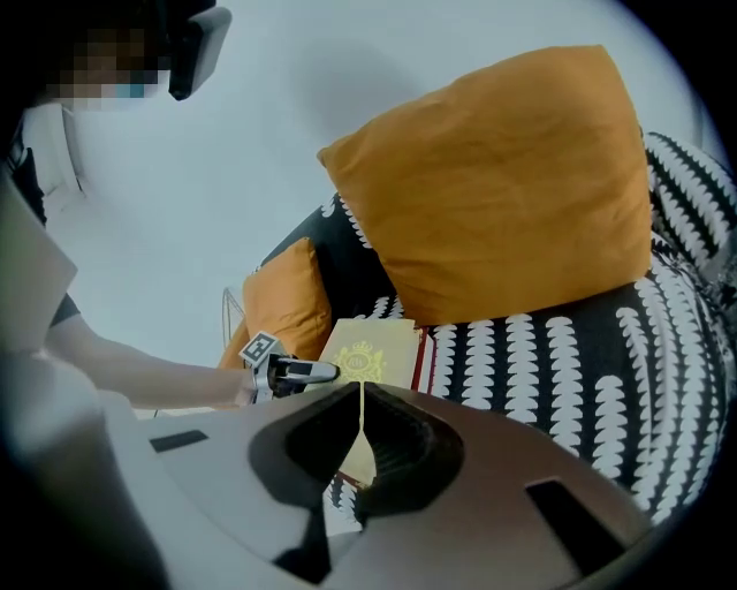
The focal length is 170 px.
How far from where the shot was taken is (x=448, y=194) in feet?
0.579

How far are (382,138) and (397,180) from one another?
2.27 inches

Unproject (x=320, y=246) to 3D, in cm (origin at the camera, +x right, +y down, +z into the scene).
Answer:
(-13.3, -13.5, 46.5)

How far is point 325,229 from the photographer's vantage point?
433 mm

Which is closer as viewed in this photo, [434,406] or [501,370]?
[434,406]

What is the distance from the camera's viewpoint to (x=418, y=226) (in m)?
0.215

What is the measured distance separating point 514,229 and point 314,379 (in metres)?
0.329

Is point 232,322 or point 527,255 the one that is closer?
point 527,255

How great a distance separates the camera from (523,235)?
16.2cm

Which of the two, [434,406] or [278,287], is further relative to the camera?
[278,287]

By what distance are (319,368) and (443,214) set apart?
0.268m

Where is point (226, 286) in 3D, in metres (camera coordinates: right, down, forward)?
(-0.897, -0.051, 0.919)

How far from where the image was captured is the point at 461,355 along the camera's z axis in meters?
0.257

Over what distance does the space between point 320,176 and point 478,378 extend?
525 millimetres

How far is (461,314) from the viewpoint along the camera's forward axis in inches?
10.54

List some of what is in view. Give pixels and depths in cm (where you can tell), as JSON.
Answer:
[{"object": "book", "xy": [374, 357], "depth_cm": 24.9}, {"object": "smaller cushion", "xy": [282, 300], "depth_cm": 41.9}, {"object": "large orange cushion", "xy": [507, 184], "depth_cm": 14.3}, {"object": "seat", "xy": [552, 357]}]

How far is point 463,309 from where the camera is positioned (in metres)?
0.258

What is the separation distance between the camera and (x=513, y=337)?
0.725ft
